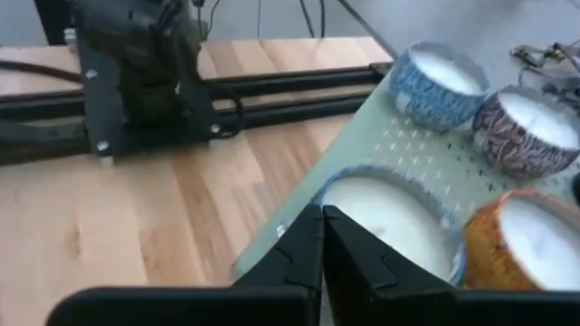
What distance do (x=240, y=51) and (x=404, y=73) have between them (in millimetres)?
336

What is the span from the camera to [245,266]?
0.140m

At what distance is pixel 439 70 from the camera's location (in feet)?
0.714

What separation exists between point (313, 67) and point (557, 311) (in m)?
0.501

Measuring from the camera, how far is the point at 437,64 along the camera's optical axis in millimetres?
222

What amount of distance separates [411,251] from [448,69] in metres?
0.144

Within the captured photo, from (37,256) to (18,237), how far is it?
0.024 meters

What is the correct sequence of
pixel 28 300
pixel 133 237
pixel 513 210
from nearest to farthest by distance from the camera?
1. pixel 513 210
2. pixel 28 300
3. pixel 133 237

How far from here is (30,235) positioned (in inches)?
10.77

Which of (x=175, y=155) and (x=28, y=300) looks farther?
(x=175, y=155)

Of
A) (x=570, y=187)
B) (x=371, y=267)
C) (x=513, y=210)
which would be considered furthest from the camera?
(x=570, y=187)

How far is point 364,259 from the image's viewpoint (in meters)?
0.070

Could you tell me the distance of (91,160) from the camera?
12.97 inches

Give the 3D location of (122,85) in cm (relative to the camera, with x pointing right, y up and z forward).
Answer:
(-14.9, 6.9, 30.0)

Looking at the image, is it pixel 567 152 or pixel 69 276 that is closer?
pixel 567 152

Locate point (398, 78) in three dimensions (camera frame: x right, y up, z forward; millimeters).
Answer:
(69, 54, 216)

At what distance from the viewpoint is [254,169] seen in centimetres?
37.1

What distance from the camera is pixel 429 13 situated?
302.8 centimetres

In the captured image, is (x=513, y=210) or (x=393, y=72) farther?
(x=393, y=72)

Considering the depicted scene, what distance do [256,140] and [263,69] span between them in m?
0.133

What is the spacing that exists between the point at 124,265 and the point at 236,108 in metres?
0.206

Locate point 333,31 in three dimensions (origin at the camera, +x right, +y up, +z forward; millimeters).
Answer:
(303, 923, 2383)

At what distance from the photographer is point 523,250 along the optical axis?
13.7cm
